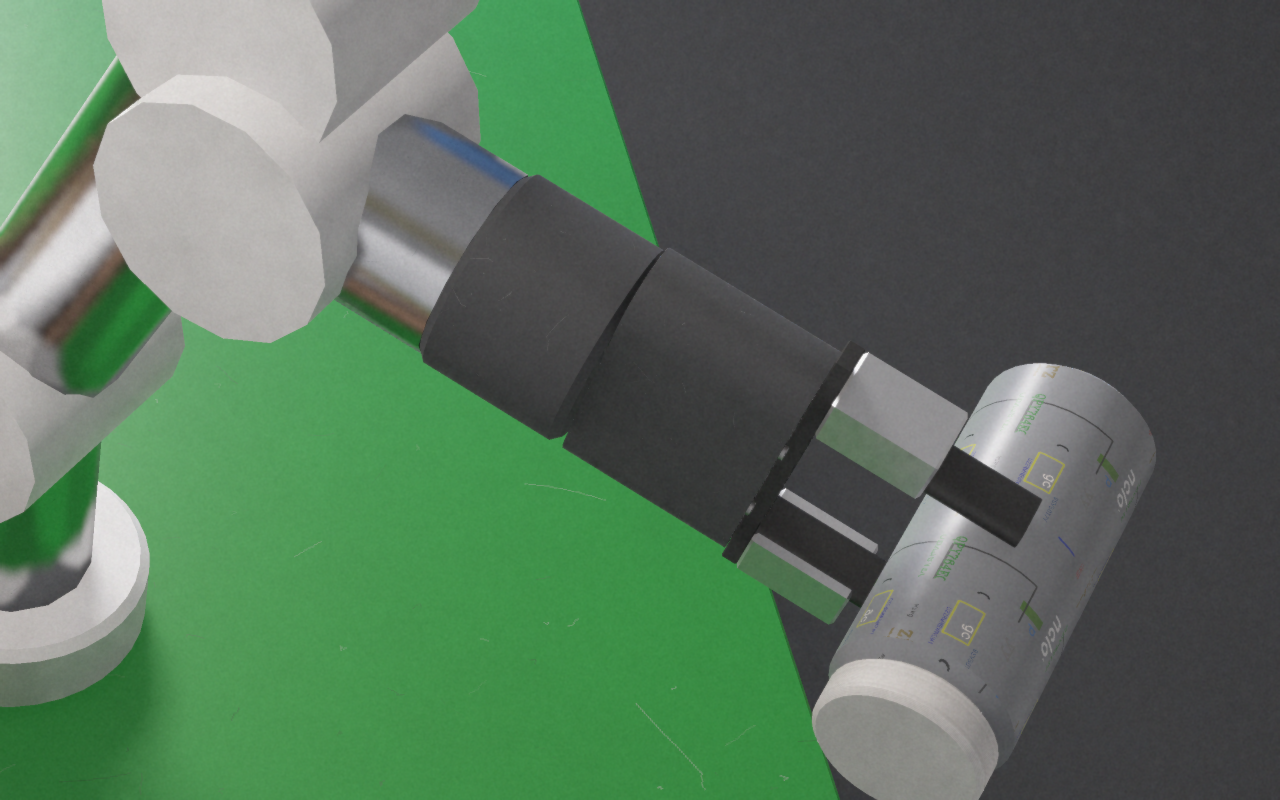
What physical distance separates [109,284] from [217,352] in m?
0.328

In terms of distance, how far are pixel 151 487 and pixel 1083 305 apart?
146.5 centimetres

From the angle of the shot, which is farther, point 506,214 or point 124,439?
point 124,439

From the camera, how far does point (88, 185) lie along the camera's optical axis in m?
0.930

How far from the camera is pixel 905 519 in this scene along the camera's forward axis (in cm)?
228.7

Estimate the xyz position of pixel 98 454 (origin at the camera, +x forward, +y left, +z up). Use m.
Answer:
(1.085, 0.213, -0.021)

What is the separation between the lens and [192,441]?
124.0 centimetres

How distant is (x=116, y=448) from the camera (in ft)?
4.027

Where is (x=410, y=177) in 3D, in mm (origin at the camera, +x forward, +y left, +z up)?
(860, 72, 69)

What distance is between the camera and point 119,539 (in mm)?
1143

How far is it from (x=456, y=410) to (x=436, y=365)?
410 mm

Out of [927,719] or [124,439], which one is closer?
[927,719]

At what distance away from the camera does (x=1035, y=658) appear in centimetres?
83.7

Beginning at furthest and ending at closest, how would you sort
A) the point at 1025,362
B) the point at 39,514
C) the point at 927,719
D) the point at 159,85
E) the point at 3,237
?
the point at 1025,362, the point at 39,514, the point at 3,237, the point at 159,85, the point at 927,719

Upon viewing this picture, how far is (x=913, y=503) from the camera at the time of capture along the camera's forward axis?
7.556 feet

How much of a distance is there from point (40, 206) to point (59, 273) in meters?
0.024

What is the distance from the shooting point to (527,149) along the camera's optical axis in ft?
4.710
